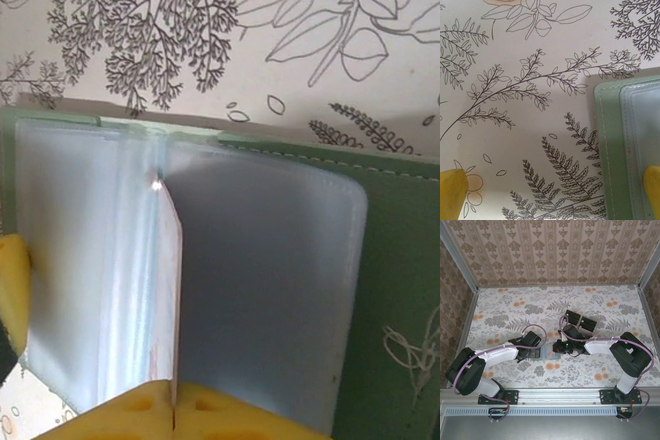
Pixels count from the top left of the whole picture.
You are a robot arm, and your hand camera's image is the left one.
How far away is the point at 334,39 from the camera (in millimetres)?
96

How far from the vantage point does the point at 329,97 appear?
0.098m

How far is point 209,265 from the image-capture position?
114mm

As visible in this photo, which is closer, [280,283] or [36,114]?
[280,283]

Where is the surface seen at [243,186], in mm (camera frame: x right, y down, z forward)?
(5, -8, 107)

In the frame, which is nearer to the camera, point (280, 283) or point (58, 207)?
point (280, 283)

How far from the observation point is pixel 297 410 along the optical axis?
103 mm

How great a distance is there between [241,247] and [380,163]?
0.116 feet

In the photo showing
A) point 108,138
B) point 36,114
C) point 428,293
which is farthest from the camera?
point 36,114

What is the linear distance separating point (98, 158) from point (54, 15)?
0.056 metres

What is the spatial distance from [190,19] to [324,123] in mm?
47

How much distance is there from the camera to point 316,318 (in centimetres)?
9.8

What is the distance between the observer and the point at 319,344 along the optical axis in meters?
0.098

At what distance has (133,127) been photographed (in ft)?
0.432

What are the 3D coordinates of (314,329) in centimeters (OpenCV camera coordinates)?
(2.0, 2.3, 9.8)

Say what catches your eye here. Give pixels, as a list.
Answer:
- thin card (167, 291)

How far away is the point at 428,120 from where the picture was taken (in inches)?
3.44

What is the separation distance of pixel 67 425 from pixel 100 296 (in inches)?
3.05
